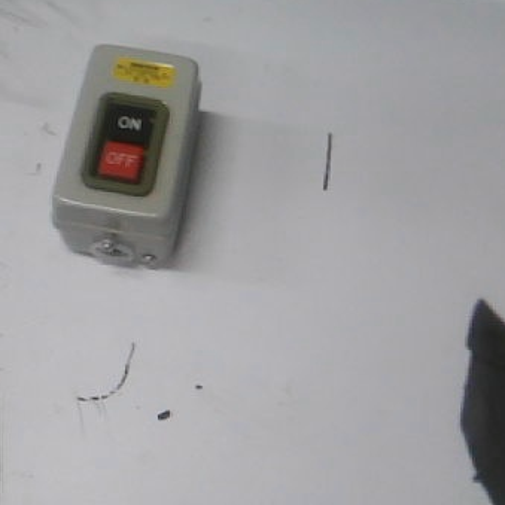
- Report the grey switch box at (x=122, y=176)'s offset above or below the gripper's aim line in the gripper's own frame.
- 3.9 cm down.
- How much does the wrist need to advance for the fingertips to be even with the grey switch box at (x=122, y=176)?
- Around 21.1 cm.
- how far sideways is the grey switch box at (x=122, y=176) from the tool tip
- 4.4 cm to the left.
